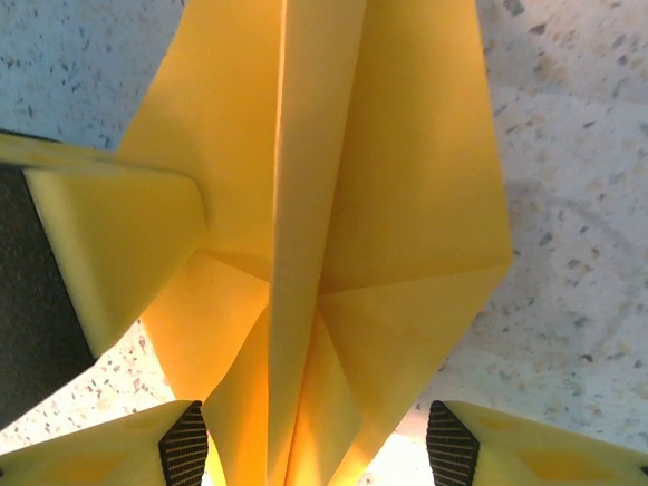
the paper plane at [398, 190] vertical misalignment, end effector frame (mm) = 46 up
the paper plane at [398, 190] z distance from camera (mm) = 89
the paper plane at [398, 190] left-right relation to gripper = right
